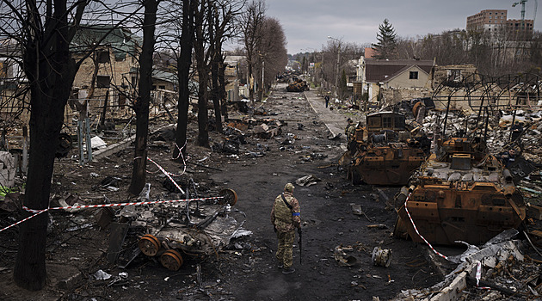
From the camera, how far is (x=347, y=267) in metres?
8.88

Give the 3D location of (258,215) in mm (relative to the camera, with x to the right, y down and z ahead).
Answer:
(-323, 1683, 12312)

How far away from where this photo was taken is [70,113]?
22000mm

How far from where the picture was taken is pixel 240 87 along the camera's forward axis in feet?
222

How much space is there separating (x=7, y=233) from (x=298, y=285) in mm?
5092

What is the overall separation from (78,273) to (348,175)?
11038 mm

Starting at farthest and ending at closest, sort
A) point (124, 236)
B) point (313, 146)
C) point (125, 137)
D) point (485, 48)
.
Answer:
1. point (485, 48)
2. point (313, 146)
3. point (125, 137)
4. point (124, 236)

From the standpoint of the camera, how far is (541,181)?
1573 centimetres

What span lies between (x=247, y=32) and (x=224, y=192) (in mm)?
36379

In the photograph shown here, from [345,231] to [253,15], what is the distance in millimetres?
36801

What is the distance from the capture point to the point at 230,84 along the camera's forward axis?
54906 mm

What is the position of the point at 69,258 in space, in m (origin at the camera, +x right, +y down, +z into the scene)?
(-3.46, 1.85, 8.16)

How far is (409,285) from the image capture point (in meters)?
8.03

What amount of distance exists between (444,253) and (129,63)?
3413cm

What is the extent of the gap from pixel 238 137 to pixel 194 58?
4756 mm

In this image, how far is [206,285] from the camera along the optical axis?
7.80m

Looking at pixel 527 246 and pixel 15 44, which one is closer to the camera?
pixel 15 44

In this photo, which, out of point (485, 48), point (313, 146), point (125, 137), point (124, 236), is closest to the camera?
point (124, 236)

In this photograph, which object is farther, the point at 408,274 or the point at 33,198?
the point at 408,274

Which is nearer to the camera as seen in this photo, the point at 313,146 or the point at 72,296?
the point at 72,296

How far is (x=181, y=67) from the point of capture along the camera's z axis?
17359 mm

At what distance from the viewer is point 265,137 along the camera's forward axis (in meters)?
28.1

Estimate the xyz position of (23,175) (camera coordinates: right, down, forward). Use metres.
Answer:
(-6.19, 0.64, 11.90)
